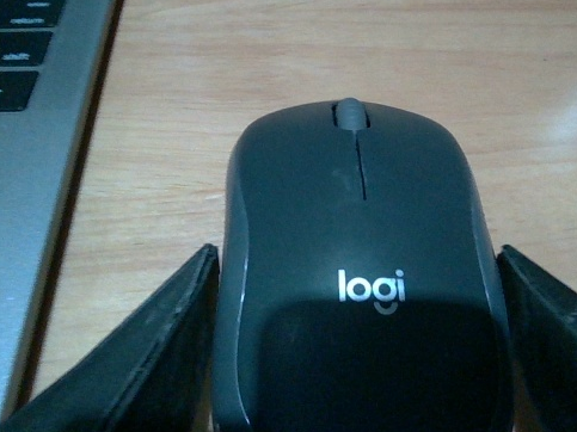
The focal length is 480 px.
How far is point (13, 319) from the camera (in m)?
0.096
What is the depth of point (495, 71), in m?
0.169
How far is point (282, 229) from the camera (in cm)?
8.9
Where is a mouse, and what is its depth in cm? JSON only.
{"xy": [363, 319], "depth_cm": 7.9}
